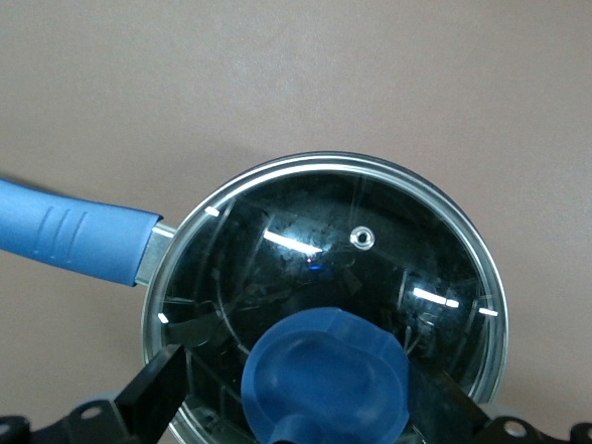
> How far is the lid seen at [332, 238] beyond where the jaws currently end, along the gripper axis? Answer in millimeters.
16 mm.
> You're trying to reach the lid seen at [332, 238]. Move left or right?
Right.
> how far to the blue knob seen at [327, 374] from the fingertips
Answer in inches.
1.1 in.
